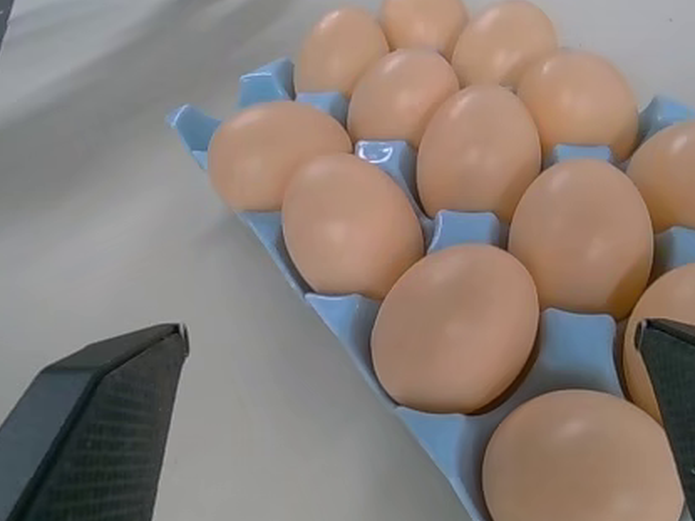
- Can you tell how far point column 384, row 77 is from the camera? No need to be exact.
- 224 millimeters
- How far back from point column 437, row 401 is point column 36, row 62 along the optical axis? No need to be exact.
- 225 millimeters
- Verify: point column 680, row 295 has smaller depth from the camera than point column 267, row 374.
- yep
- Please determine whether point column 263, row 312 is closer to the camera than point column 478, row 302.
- nope
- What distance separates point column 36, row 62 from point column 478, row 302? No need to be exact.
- 325 millimeters
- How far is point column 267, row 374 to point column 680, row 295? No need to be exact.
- 117 millimeters
